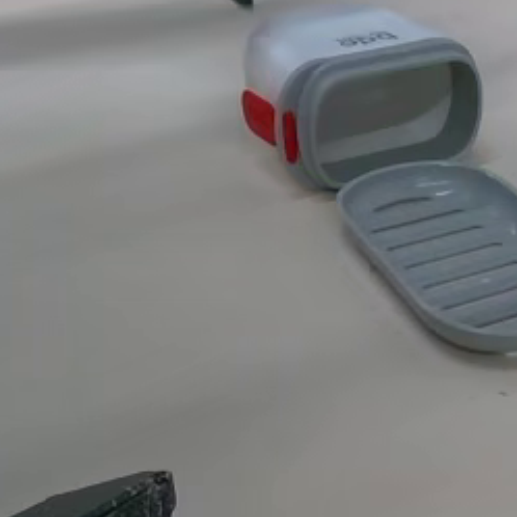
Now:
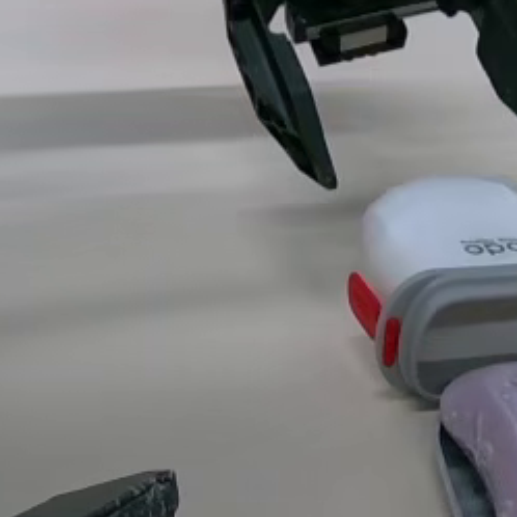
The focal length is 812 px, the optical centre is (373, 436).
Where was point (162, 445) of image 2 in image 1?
[102, 261]
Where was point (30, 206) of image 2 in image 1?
out of view
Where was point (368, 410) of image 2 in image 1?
[283, 206]
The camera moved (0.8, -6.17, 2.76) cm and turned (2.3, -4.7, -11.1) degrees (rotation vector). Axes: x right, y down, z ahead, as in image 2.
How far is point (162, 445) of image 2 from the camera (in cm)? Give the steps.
Match in image 1: (102, 261)
Lens distortion: small
Without the rotation = (102, 261) rotated by (-2.3, 4.7, 11.1) degrees = (210, 257)
Parallax in y = 257 − 445 = -188 px
Pixels from centre = 257 − 436 = -179 px
Depth = (focal length × move down − pixels from centre × move ahead) / parallax = (812 × (-6.17) − (-179) × 2.76) / (-188) = (-5010.04 − (-494.04)) / (-188) = -4516 / (-188) = 24.0 cm
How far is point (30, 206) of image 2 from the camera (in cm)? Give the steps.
Match in image 1: out of view, so can't triangulate
Depth ≈ 34.3 cm
